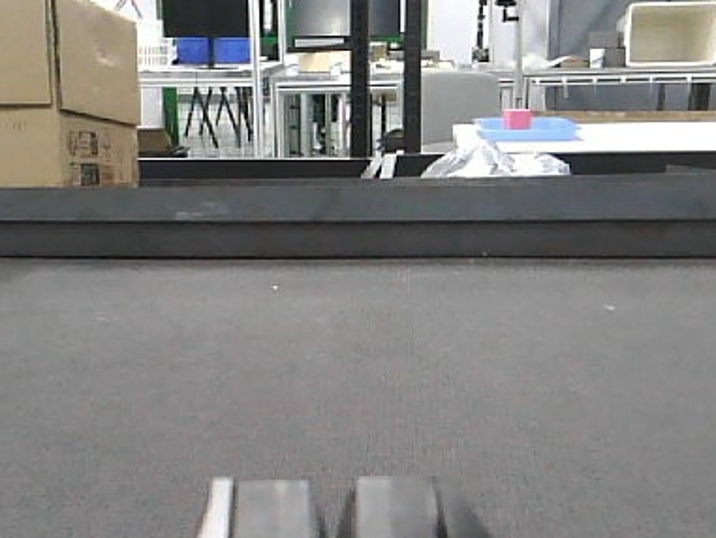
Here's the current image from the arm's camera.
Which would the camera see as farther away: the belt at pixel (10, 382) or the point at (188, 222)?
the point at (188, 222)
Between the point at (540, 405) and the point at (521, 189), how much farther out is the latter? Use millimetres.
352 millimetres
For this photo, is the point at (320, 316) or the point at (690, 426) closer to the camera?
the point at (690, 426)
For this image, determine the depth of the point at (482, 411). Use millimetres.
594 millimetres
I'd like the distance from the camera to the point at (440, 236). Use millimetres.
959 millimetres
Using depth, how far is the belt at pixel (10, 382) from the point at (440, 236)? Use millimetres.
462 millimetres
